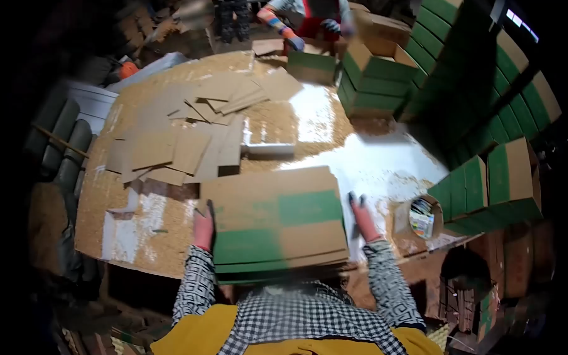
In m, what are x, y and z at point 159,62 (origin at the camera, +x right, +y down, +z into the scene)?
(-1.410, -1.329, 1.552)

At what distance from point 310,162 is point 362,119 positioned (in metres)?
0.365

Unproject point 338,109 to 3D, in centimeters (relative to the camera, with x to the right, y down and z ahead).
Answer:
(26.3, -33.1, 86.8)

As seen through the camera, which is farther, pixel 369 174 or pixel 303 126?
pixel 303 126

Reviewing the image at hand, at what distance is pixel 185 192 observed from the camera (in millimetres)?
706

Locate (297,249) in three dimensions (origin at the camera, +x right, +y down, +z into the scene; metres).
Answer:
(0.040, 0.208, 0.527)

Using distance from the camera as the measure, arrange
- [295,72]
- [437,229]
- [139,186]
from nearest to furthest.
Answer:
[437,229]
[139,186]
[295,72]

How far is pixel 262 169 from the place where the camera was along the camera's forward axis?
0.758 meters

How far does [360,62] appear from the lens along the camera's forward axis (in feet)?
1.943

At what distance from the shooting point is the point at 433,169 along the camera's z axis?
767mm

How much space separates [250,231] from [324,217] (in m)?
0.223

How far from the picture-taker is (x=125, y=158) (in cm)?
66.7

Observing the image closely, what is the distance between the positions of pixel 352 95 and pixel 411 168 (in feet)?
1.424

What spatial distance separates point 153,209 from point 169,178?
7.48 inches

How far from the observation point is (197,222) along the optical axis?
51.1 centimetres

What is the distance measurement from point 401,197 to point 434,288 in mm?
1193

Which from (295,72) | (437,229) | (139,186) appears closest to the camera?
(437,229)

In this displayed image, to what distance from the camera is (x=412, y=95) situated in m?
0.681

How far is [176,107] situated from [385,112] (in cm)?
106.4

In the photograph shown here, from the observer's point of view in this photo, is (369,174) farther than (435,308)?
No

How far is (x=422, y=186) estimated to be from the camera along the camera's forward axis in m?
0.731

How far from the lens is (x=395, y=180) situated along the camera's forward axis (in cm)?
73.4

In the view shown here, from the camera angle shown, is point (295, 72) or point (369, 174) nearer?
point (369, 174)
